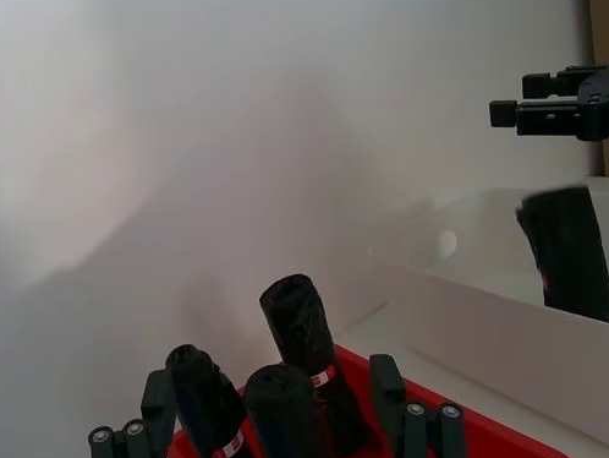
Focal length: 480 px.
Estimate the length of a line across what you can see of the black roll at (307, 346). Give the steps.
True size ≈ 15.5 cm
Edge pixels: (282, 280), (350, 454)
Apparent size = √((350 − 282)² + (454 − 280)²) = 187 px
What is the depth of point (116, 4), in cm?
43.4
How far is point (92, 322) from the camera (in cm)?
45.0
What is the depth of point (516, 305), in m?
0.347
